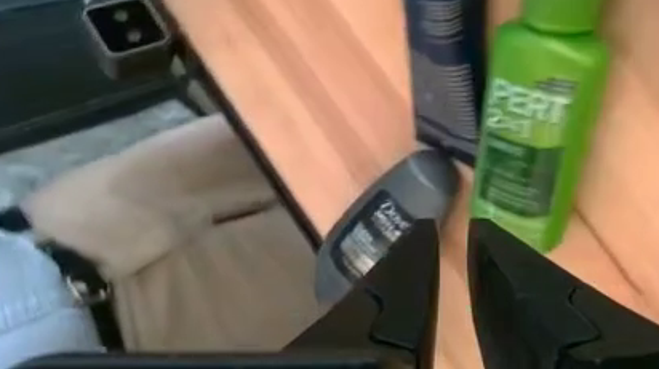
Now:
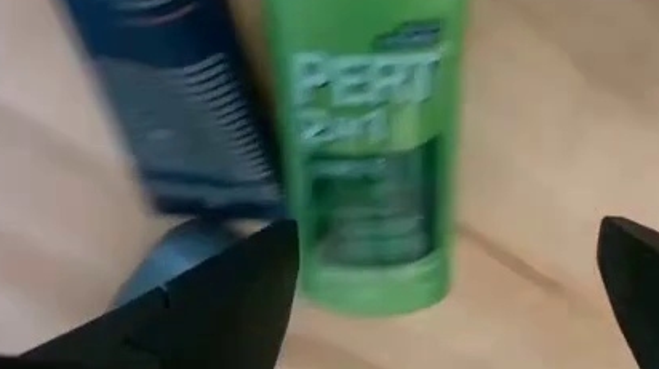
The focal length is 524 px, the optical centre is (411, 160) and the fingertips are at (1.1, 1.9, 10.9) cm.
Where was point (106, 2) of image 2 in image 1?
[422, 29]
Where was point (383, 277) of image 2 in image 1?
[512, 220]
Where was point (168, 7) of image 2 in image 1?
[451, 34]
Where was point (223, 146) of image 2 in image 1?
[456, 113]
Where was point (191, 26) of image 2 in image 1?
[457, 47]
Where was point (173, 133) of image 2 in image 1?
[434, 98]
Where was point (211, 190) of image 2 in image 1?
[445, 136]
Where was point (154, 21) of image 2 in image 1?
[440, 42]
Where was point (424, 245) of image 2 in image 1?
[541, 210]
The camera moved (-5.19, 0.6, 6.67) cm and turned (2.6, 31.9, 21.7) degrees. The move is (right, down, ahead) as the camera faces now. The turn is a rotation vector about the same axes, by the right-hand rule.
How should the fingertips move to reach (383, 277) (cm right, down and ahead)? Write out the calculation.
Same point in image 1: (512, 220)
Lens distortion: small
Corrected for the turn = (512, 220) rotated by (-2.6, -31.9, -21.7) degrees = (239, 261)
Parallax in x = 239 − 383 = -144 px
Pixels from centre = 239 − 411 = -172 px
Depth = (focal length × move right − pixels from centre × move ahead) / parallax = (524 × (-5.19) − (-172) × 6.67) / (-144) = (-2719.56 − (-1147.24)) / (-144) = -1572.32 / (-144) = 10.9 cm
Right of the camera = (x − centre x) × depth / focal length = (383 − 411) × 10.9 / 524 = -0.6 cm
Down from the camera = (y − centre y) × depth / focal length = (277 − 160) × 10.9 / 524 = 2.4 cm
Offset = (right, down, depth) − fingertips = (-0.6, 2.4, 10.9) − (1.1, 1.9, 10.9) = (-1.7, 0.5, 0.0) cm
Between the fingers? yes
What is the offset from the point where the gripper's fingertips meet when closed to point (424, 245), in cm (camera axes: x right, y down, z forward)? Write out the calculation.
Same point in image 1: (541, 210)
Lens distortion: small
Corrected for the turn = (541, 210) rotated by (-2.6, -31.9, -21.7) degrees = (263, 239)
Parallax in x = 263 − 424 = -161 px
Pixels from centre = 263 − 411 = -148 px
Depth = (focal length × move right − pixels from centre × move ahead) / parallax = (524 × (-5.19) − (-148) × 6.67) / (-161) = (-2719.56 − (-987.16)) / (-161) = -1732.4 / (-161) = 10.8 cm
Right of the camera = (x − centre x) × depth / focal length = (424 − 411) × 10.8 / 524 = 0.3 cm
Down from the camera = (y − centre y) × depth / focal length = (245 − 160) × 10.8 / 524 = 1.8 cm
Offset = (right, down, depth) − fingertips = (0.3, 1.8, 10.8) − (1.1, 1.9, 10.9) = (-0.8, -0.1, -0.1) cm
Between the fingers? yes
